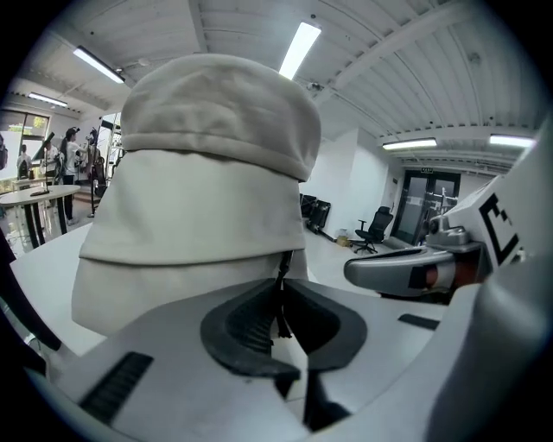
Operator: Please determine how far apart point (368, 198) and point (247, 217) are. Answer in m. Round it.
Robot: ~3.95 metres
Operator: From the camera's point of view, is point (368, 198) more than 5 metres away? Reply YES or NO.
Robot: NO
Operator: Does the camera see point (251, 202) from a shorter distance than point (355, 212)? Reply YES or NO.
Robot: YES
Operator: From the camera's point of view, which is nearer: point (373, 250) or point (264, 151)?
Robot: point (264, 151)
Operator: How far back from the lens is point (247, 217)? Answer in m. Round it.
Robot: ~0.12 metres
Operator: Calculate the distance from point (251, 202) to point (355, 212). Answer in m. Round it.
Robot: ~3.64 metres
Operator: I need to know if point (282, 222) is closer than 0.2 metres to the camera. Reply YES or NO.
Robot: YES
